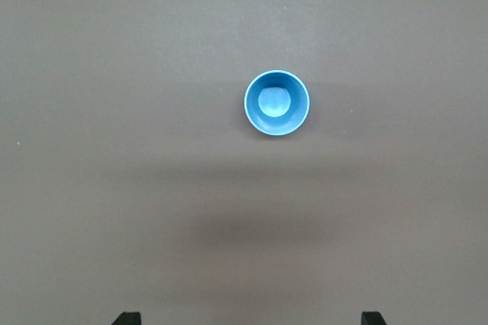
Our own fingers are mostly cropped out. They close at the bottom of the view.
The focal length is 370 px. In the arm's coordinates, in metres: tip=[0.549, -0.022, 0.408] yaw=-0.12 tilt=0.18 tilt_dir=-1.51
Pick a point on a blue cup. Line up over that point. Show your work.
Blue cup: pixel (276, 103)
Where the gripper would land: (259, 148)
Gap right in the image: about 0.027 m
Gap up in the image: about 0.068 m
Image right, in the arm's axes = (cos(yaw), sin(yaw)) = (cos(-0.12), sin(-0.12)) = (0.993, -0.120)
Image up, in the arm's axes = (-sin(yaw), cos(yaw)) = (0.120, 0.993)
Move = gap right * image right + gap up * image up = 0.027 * (0.993, -0.120) + 0.068 * (0.120, 0.993) = (0.035, 0.064) m
Goal = tip + move = (0.549, -0.022) + (0.035, 0.064) = (0.584, 0.042) m
Distance to move = sqrt(0.035^2 + 0.064^2) = 0.073 m
Lined up already (within 0.02 m)? 0.073 >= 0.02, so no
